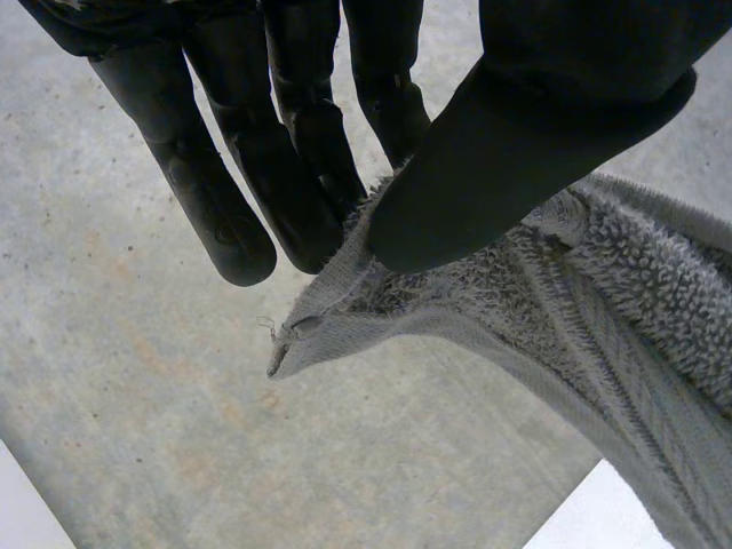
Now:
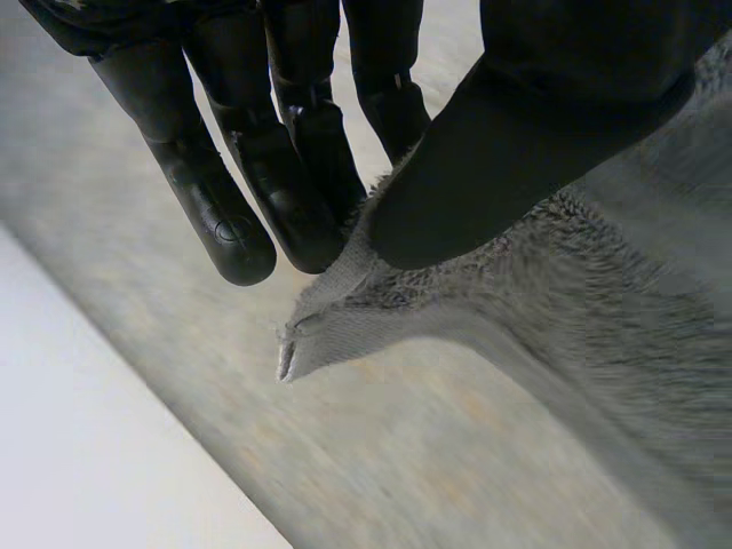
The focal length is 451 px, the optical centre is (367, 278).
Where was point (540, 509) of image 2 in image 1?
[252, 488]
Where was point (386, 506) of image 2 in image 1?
[136, 471]
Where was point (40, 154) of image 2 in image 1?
out of view
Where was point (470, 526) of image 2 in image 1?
[198, 495]
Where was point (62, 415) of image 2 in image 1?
out of view
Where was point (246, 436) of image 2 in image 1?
[24, 396]
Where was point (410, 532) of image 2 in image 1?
[149, 494]
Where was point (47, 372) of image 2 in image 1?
out of view
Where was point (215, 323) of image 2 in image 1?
[22, 289]
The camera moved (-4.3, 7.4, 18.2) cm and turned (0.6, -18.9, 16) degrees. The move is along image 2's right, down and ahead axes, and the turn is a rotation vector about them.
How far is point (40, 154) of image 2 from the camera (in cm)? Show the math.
In image 1: out of view, so can't triangulate
Estimated depth ≈ 81.2 cm
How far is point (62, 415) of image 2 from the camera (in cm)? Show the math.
In image 1: out of view, so can't triangulate
Estimated depth ≈ 61.8 cm
